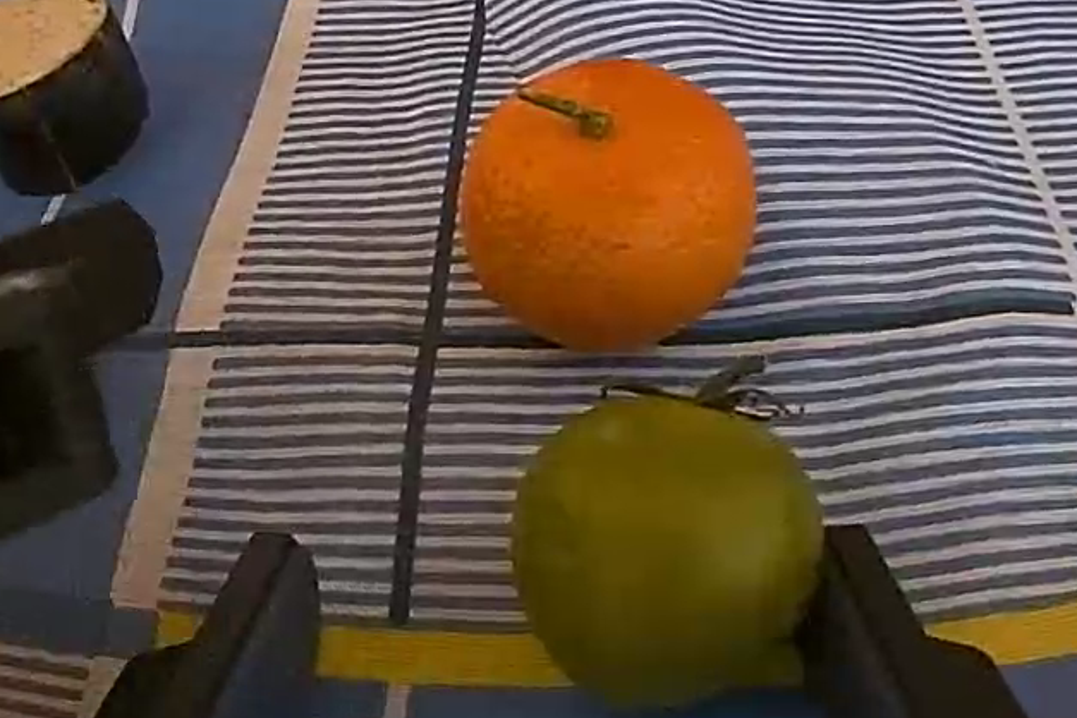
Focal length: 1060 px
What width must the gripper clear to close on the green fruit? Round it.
3 centimetres
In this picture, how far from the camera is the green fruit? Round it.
10 centimetres
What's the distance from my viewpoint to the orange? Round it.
13 centimetres
